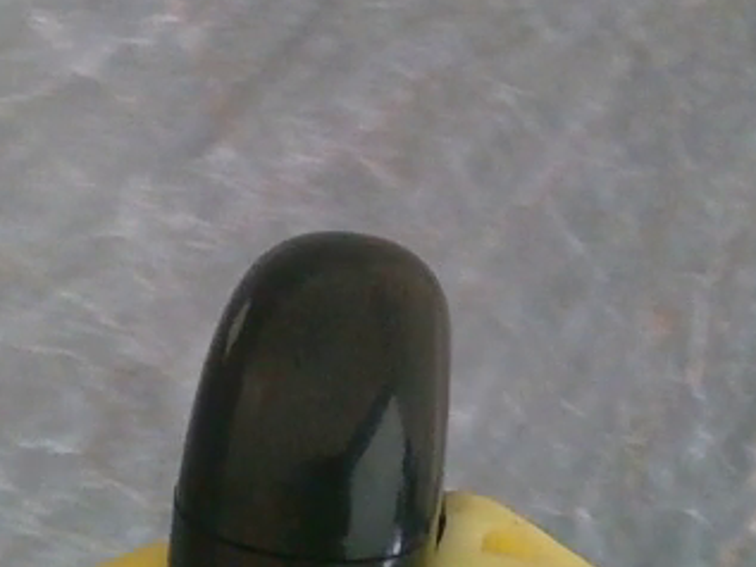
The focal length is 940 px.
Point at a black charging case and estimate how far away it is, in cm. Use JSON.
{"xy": [315, 420], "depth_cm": 6.7}
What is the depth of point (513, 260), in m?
0.288
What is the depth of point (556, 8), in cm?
32.3
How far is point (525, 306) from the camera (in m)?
0.287
